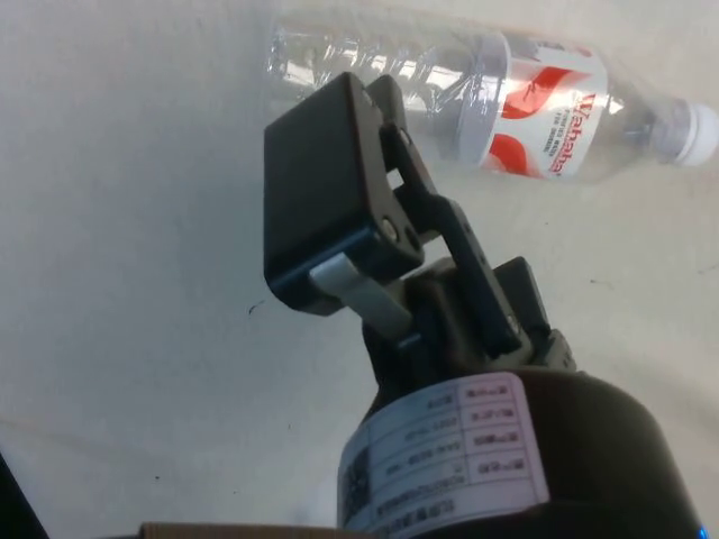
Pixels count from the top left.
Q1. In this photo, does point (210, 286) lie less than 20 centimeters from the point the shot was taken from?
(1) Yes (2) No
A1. 2

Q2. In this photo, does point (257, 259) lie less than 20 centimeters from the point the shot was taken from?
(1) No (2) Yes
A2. 1

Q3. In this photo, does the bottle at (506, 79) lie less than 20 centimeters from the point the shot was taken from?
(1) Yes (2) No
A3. 2

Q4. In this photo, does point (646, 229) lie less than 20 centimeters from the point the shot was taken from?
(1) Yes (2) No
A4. 2

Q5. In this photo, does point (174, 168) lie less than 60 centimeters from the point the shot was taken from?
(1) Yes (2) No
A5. 1

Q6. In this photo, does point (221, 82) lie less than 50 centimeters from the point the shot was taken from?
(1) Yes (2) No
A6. 1

